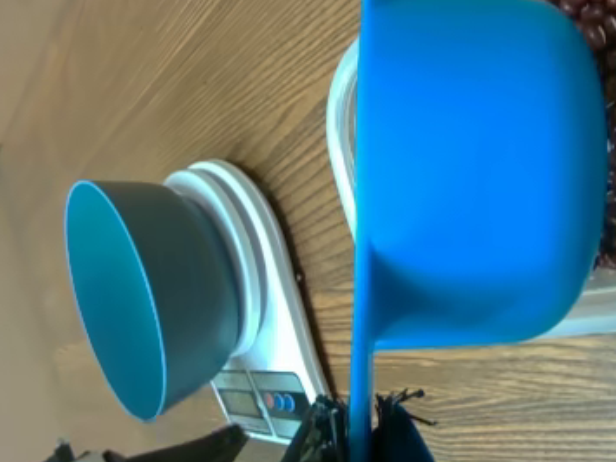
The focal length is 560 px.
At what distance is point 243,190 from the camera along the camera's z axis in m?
0.387

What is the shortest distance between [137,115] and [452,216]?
517 mm

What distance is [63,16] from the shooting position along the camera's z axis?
0.671 metres

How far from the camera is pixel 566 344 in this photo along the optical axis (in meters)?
0.238

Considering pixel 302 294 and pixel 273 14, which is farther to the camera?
pixel 302 294

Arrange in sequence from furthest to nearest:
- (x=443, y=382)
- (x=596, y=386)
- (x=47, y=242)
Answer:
1. (x=47, y=242)
2. (x=443, y=382)
3. (x=596, y=386)

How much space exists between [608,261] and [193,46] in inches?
14.30

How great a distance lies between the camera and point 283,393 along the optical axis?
0.404m

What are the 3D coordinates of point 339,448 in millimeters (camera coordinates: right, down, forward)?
(4, 29, 74)

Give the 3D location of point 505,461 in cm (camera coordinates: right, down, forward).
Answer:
(10.2, 11.8, 27.9)

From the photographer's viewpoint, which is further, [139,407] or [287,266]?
[139,407]

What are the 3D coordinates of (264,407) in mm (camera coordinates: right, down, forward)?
(-31, 134, 435)

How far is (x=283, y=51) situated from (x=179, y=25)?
141 millimetres

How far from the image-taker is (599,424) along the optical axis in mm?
232

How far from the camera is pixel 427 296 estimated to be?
0.089m

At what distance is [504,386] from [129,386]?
0.282 meters

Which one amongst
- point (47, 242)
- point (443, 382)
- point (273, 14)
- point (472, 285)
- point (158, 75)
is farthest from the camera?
point (47, 242)

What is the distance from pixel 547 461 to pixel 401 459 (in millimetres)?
230

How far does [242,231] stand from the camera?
37.7 centimetres

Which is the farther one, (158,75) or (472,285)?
(158,75)

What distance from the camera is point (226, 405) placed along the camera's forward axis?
1.604ft

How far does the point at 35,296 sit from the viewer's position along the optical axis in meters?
1.097

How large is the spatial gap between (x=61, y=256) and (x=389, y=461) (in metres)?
0.897
